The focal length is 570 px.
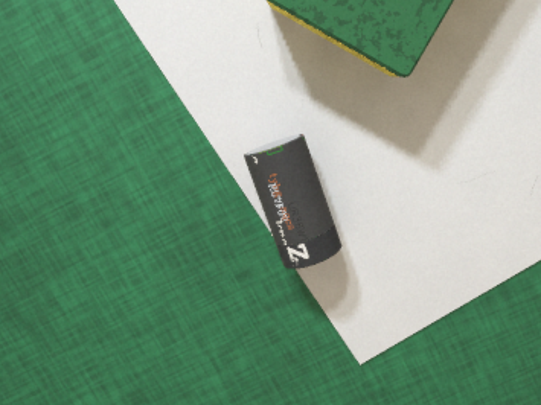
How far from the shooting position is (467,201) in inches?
9.63

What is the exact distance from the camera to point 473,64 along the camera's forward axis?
231 mm

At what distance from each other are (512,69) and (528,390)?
0.150 m

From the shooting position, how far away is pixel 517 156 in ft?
0.783

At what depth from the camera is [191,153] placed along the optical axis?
24.9 centimetres

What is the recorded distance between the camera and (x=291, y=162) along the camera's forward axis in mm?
221

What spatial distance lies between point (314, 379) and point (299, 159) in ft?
0.365

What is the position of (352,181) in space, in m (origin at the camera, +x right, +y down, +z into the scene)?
(0.036, -0.009, 0.246)

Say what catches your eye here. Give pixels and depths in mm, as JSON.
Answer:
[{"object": "battery", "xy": [293, 201], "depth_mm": 223}]

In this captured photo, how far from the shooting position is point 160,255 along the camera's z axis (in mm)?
260

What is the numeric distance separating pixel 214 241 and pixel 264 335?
1.98 inches

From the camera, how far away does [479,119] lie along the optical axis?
236 millimetres

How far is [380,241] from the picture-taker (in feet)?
0.824

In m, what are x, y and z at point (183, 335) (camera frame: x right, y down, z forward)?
(-0.040, 0.061, 0.269)
